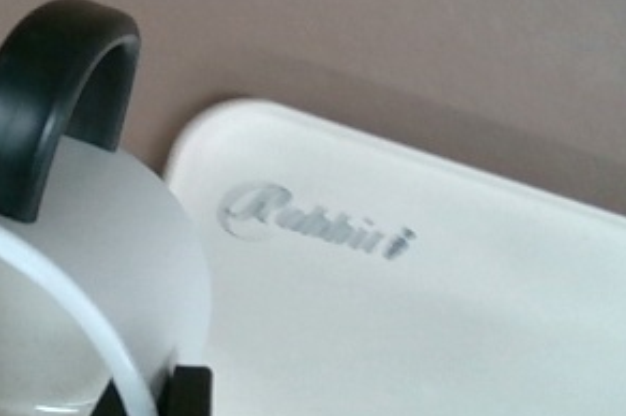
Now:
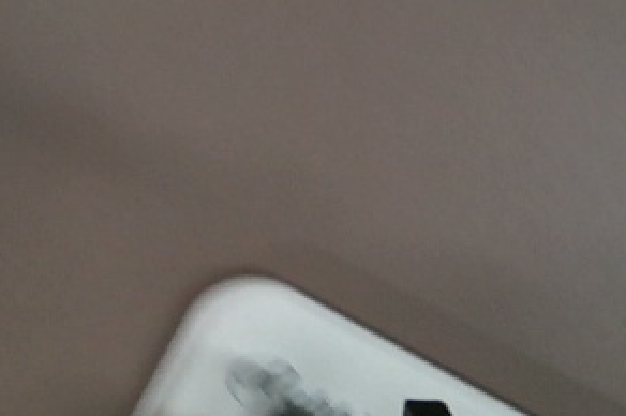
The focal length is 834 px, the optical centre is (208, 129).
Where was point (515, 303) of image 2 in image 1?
[489, 77]
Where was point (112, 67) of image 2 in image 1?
out of view
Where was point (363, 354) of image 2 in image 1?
[352, 158]
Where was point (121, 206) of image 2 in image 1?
hidden
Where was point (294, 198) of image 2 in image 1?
[260, 8]
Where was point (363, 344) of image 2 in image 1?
[351, 147]
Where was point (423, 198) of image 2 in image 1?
out of view
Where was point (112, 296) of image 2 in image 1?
hidden
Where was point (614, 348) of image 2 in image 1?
[582, 103]
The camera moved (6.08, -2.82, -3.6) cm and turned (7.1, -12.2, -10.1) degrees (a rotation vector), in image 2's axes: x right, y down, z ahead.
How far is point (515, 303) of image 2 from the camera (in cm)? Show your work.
Match in image 1: (489, 77)
Lens distortion: small
Without the rotation = (489, 77) rotated by (-7.1, 12.2, 10.1) degrees = (702, 253)
Disparity in x = 702 − 515 = 187 px
Pixels from centre = 702 − 208 = 494 px
Depth = (focal length × move right − pixels from centre × move ahead) / disparity = (834 × 6.08 − 494 × (-3.6)) / 187 = (5070.72 − (-1778.4)) / 187 = 6849.12 / 187 = 36.6 cm
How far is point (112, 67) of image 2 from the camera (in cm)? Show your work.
Match in image 1: out of view, so can't triangulate
Estimated depth ≈ 37.9 cm
